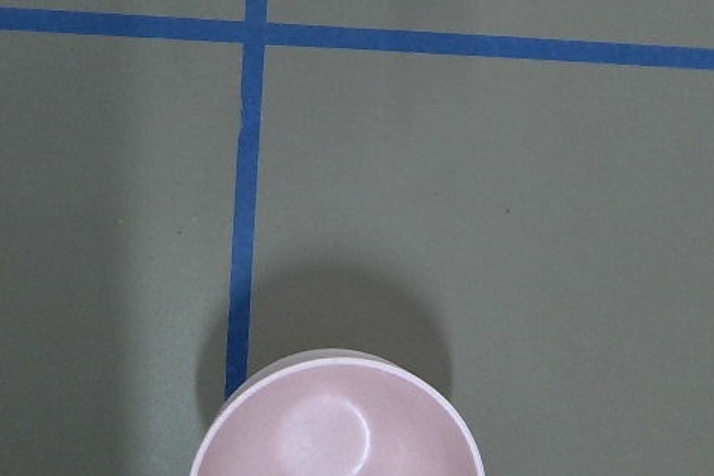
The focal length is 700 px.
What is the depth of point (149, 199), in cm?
32.3
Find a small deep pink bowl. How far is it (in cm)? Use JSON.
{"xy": [330, 425], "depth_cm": 32.5}
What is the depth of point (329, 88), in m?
0.325
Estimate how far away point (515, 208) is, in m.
0.333
